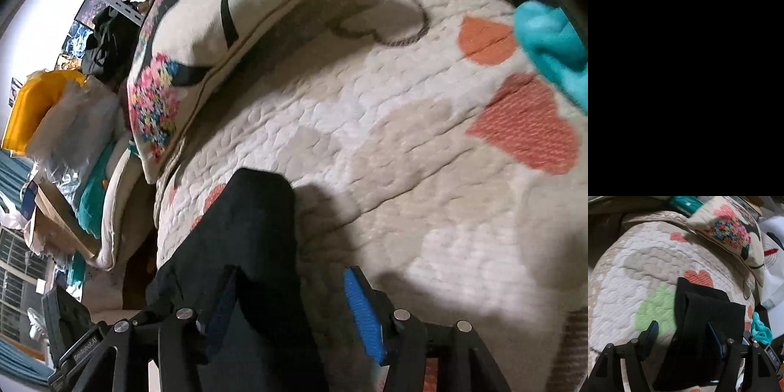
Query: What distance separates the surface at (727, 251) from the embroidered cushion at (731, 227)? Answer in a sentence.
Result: The surface at (727, 251) and the embroidered cushion at (731, 227) are 7.3 centimetres apart.
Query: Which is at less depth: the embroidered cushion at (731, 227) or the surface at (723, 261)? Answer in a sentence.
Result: Comparing the embroidered cushion at (731, 227) and the surface at (723, 261), the smaller distance from the camera belongs to the embroidered cushion at (731, 227).
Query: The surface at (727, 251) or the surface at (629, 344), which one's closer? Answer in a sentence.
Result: Of the surface at (629, 344) and the surface at (727, 251), nearest the camera position is the surface at (629, 344).
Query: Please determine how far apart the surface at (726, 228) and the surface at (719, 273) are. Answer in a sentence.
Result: Between the surface at (726, 228) and the surface at (719, 273), the distance is 13.5 centimetres.
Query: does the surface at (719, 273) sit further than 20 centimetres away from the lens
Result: Yes
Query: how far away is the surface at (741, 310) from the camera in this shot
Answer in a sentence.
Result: In camera coordinates, the surface at (741, 310) has a depth of 18.4 centimetres.
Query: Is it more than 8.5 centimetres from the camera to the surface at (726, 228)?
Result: Yes
